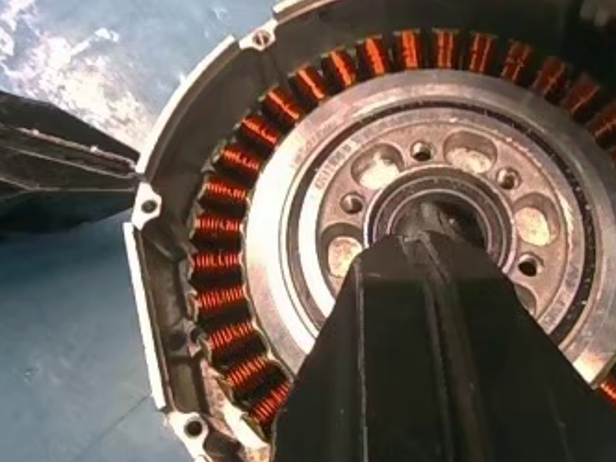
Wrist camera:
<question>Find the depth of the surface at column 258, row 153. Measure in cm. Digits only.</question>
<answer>12.2</answer>
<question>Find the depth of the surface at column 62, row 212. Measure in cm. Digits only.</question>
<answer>13.4</answer>
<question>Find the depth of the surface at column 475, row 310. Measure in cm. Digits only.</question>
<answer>7.4</answer>
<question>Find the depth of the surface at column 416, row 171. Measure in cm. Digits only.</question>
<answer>11.6</answer>
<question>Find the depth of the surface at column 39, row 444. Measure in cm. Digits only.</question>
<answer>13.9</answer>
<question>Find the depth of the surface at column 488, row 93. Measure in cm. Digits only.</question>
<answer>12.0</answer>
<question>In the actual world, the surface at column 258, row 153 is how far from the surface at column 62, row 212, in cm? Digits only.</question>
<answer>4.0</answer>
